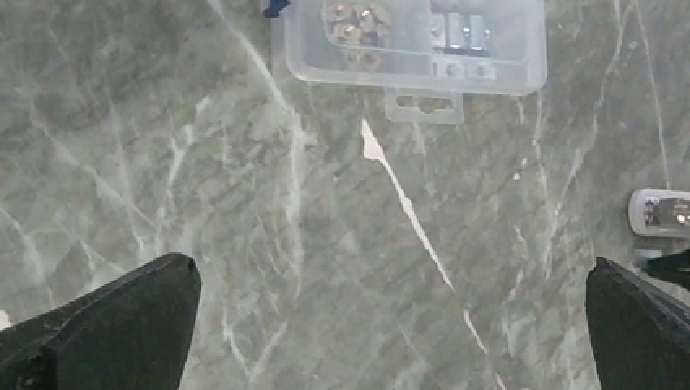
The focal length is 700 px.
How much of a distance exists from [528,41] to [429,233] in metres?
0.11

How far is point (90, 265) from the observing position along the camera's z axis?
29.6 centimetres

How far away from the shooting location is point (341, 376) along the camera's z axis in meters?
0.34

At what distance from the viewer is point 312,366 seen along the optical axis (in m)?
0.33

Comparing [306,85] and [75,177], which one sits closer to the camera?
[75,177]

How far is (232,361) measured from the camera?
317 millimetres

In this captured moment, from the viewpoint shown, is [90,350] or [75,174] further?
[75,174]

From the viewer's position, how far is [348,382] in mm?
340

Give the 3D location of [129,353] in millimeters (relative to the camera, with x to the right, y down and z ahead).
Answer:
(-35, 26, 118)

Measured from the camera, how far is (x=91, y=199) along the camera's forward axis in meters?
0.30

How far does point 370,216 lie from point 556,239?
12.1 centimetres

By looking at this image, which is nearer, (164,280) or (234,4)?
(164,280)

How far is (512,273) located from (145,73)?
216 millimetres

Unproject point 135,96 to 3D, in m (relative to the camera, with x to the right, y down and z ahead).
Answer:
(-0.088, -0.042, 0.306)

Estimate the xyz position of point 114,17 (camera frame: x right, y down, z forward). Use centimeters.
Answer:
(-9.6, -7.5, 30.4)

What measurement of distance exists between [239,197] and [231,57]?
0.208 feet

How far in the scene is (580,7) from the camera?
0.42 m

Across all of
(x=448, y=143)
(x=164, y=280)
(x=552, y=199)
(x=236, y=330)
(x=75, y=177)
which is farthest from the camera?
(x=552, y=199)

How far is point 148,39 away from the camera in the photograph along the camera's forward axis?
1.014 ft

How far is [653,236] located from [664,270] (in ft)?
0.14

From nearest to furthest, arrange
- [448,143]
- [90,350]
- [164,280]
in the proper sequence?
[90,350] → [164,280] → [448,143]

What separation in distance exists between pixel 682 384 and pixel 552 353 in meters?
0.32

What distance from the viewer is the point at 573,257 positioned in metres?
0.40
